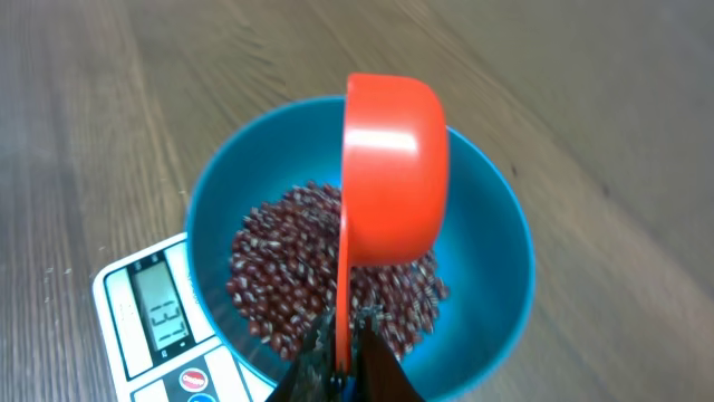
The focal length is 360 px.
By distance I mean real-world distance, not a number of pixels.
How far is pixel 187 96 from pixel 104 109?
69 mm

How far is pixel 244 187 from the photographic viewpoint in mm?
208

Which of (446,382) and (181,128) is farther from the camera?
(181,128)

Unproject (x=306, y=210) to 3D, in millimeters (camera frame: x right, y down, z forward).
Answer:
(-31, 7, 235)

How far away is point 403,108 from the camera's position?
9.7 cm

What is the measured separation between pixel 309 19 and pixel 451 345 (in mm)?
401

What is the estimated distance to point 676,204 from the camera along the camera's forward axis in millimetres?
318

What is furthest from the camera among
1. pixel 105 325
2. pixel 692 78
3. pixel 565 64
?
pixel 565 64

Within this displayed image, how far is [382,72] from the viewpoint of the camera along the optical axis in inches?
16.02

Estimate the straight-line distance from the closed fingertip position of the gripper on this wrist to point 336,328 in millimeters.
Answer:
17

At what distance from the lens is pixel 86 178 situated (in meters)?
0.27

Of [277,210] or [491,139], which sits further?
[491,139]

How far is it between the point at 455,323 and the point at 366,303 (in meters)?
0.05

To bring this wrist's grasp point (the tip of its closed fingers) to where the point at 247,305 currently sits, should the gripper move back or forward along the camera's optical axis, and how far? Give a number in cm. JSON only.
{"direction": "forward", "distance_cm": 9.0}

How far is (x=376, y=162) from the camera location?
0.09 m

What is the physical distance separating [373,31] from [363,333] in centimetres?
43.9

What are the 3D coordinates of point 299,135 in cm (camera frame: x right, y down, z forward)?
(-3.3, -3.9, 22.2)

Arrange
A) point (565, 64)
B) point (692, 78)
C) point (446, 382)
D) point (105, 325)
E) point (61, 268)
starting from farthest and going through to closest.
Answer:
point (565, 64), point (692, 78), point (61, 268), point (105, 325), point (446, 382)

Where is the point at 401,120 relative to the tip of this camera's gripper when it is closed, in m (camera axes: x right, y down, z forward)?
(0.012, -0.056, 0.000)

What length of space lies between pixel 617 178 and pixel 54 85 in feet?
1.75

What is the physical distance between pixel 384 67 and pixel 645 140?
263 millimetres

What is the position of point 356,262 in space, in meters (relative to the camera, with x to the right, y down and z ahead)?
(0.001, 0.019, 0.107)

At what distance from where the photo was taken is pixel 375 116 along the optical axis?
9.4 cm

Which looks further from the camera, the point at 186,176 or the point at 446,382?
the point at 186,176

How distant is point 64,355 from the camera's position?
21.0cm

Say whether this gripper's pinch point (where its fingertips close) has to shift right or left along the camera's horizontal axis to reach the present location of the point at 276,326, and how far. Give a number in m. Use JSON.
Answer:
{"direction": "left", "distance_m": 0.040}

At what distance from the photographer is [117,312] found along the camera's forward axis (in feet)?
0.70
